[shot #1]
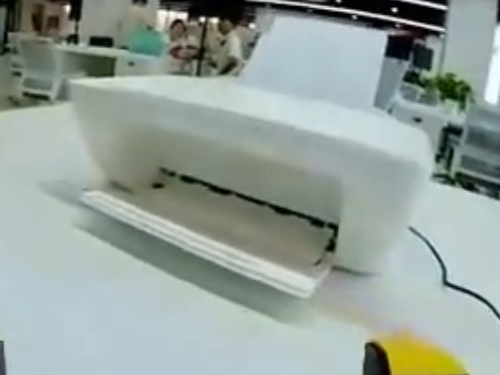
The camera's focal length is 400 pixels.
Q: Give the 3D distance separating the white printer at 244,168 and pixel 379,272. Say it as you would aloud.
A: nineteen centimetres
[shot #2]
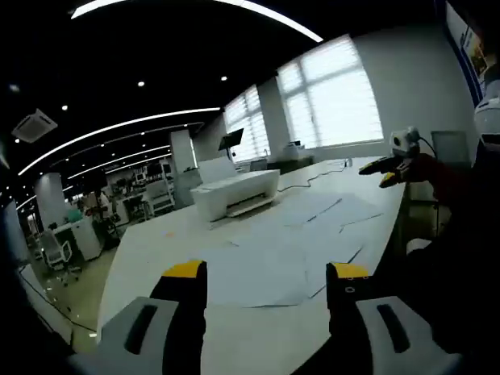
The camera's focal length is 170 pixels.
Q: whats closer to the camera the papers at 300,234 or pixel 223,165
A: the papers at 300,234
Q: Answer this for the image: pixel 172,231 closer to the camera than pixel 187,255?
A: no
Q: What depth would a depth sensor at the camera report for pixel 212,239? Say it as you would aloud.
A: fifty-six centimetres
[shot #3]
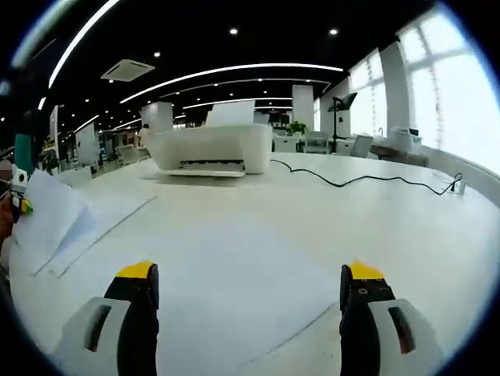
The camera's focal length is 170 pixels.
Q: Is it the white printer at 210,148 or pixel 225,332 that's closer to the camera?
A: pixel 225,332
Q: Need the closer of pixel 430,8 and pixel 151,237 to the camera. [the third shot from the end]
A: pixel 151,237
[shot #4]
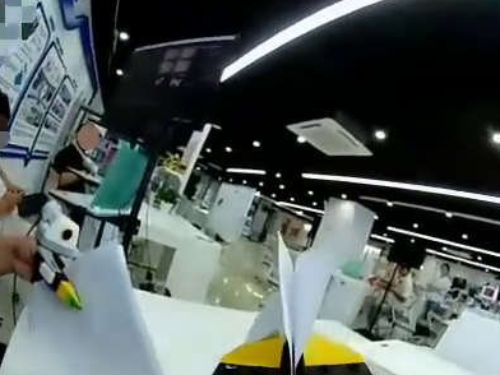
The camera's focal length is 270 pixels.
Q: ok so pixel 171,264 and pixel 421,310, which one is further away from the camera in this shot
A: pixel 421,310
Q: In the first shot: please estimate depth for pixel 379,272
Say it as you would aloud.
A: forty-three centimetres
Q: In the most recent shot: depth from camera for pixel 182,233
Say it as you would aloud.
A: two hundred twenty centimetres
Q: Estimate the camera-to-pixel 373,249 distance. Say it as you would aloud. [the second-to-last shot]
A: sixteen centimetres
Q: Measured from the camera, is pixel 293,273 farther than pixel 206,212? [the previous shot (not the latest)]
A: no
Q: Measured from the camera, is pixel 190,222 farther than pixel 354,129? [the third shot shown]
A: no
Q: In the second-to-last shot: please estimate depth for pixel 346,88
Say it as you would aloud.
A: three hundred thirty-seven centimetres
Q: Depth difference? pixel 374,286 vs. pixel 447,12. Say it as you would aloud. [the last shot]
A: two hundred forty-one centimetres
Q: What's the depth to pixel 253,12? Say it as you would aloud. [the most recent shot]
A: two hundred twenty-nine centimetres
